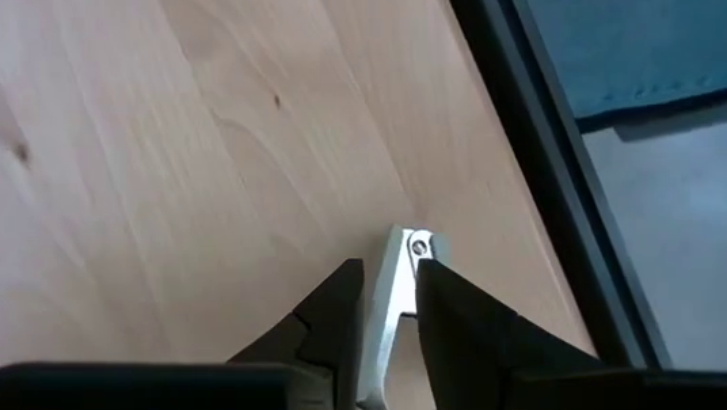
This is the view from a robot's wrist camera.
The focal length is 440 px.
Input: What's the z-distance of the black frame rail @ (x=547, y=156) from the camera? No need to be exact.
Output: 153 millimetres from the camera.
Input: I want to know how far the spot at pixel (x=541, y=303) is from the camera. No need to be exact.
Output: About 153 millimetres from the camera.
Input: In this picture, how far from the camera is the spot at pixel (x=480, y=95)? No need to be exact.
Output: I'd say 149 millimetres.
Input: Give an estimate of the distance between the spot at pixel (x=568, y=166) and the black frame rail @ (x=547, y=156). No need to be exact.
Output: I'd say 13 millimetres.
